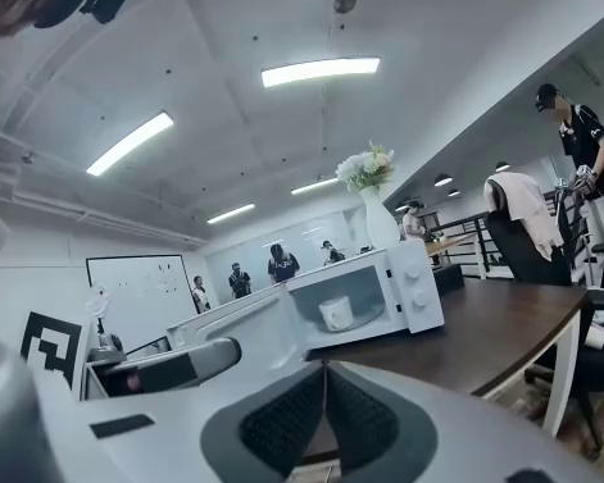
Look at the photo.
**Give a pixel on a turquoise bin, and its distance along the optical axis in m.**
I can't tell, because I don't see any turquoise bin.

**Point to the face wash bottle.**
I can't answer that: there isn't a face wash bottle in the photo.

**Find the cup and give the pixel.**
(335, 313)

**how far is it the surface at (323, 106) to the surface at (421, 329)
Tell me briefly.**
About 3.98 m, straight-line.

**Can you tell how far the surface at (369, 294) is from the camera? Tell me briefly.**
Approximately 0.55 m.

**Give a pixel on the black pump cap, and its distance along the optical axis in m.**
I'd need a view that shows the black pump cap, and this one doesn't.

